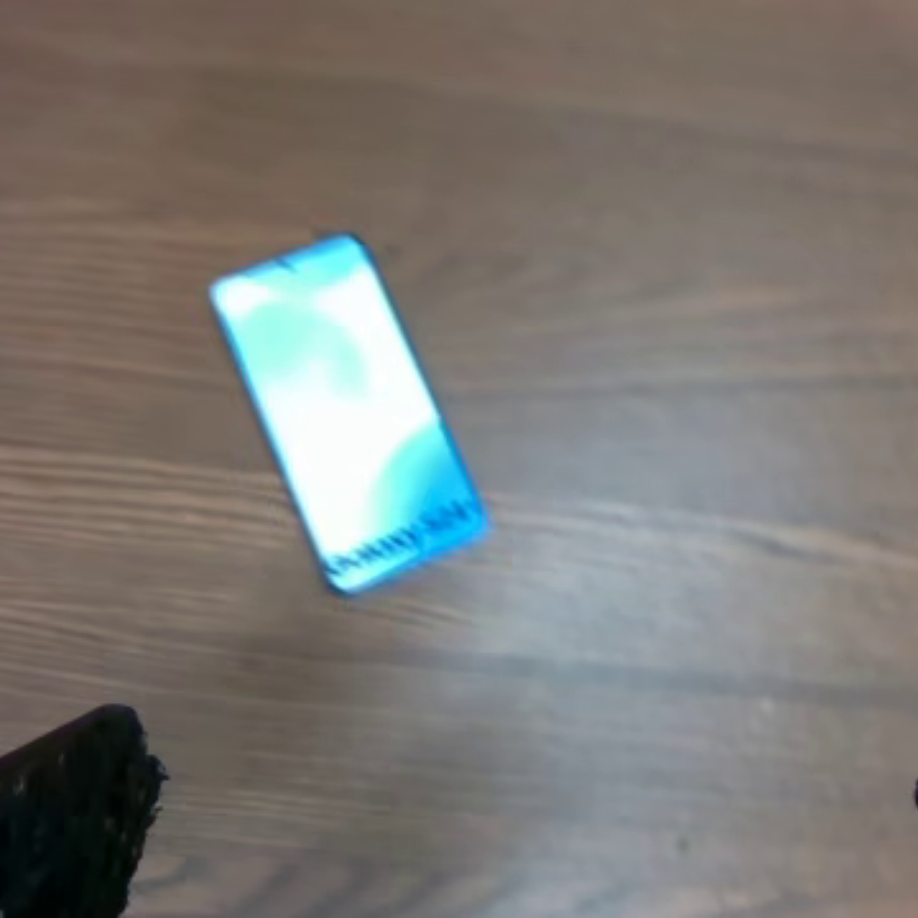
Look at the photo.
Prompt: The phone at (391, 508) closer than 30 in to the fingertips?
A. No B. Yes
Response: B

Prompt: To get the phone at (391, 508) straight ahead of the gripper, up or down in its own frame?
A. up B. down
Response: B

